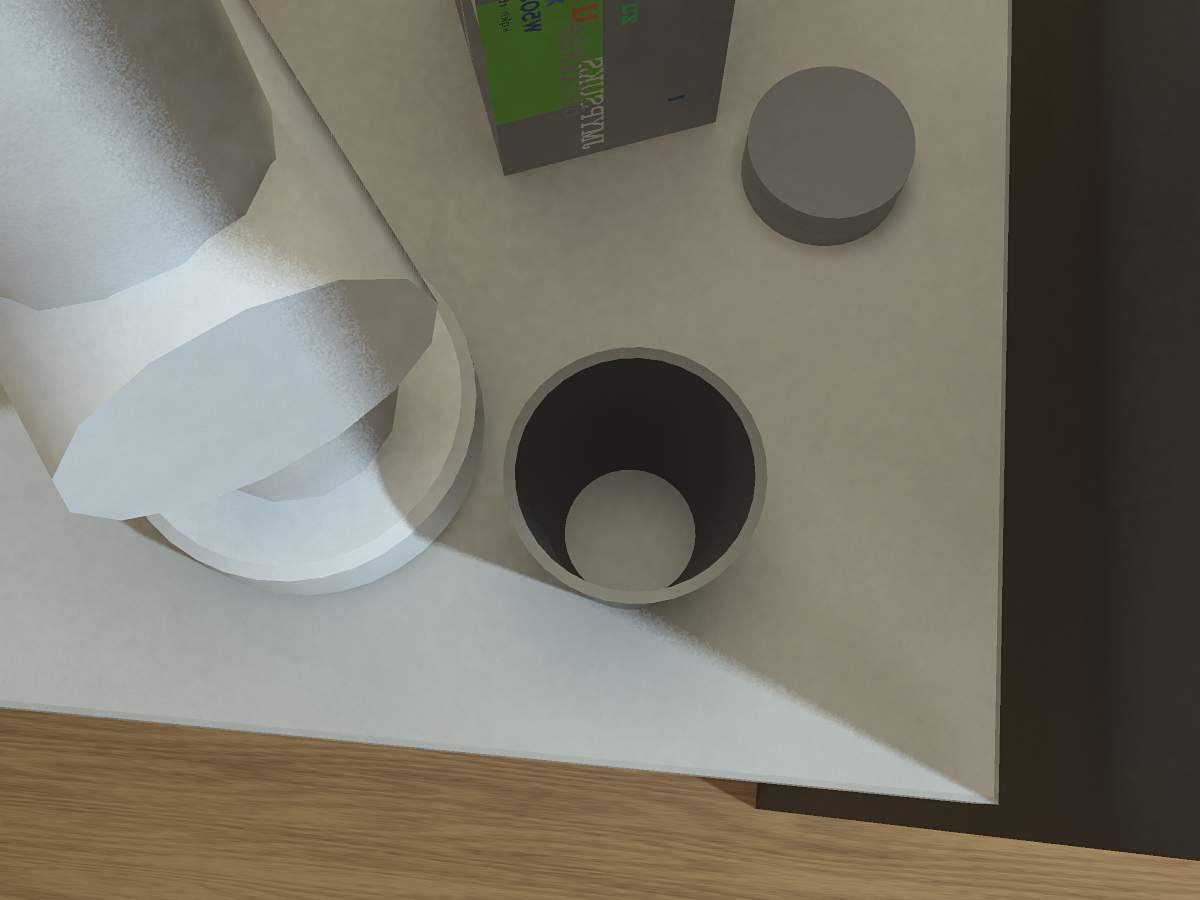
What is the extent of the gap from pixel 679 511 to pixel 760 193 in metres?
0.108

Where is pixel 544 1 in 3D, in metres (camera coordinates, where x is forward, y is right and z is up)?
(0.353, -0.015, 0.122)

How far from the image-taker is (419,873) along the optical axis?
4.007 ft

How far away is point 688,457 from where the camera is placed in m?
0.384

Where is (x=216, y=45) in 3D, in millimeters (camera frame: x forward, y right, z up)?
(205, -60, 64)

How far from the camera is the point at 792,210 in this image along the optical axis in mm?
417

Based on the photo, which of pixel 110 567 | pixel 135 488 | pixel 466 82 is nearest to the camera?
pixel 135 488

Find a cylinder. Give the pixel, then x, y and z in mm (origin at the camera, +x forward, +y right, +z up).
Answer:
[827, 155], at (420, 74, 95)

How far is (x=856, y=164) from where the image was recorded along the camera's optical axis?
1.377ft

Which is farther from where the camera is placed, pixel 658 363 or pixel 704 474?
pixel 704 474

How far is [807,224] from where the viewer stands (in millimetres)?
422

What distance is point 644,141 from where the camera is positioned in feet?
1.464

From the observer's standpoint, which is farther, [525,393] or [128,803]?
[128,803]

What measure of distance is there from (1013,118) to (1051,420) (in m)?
0.152

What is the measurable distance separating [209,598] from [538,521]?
0.120 meters

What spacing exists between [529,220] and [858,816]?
1.431 ft

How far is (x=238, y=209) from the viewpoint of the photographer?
23.0 centimetres

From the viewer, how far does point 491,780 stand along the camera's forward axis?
124.2 centimetres
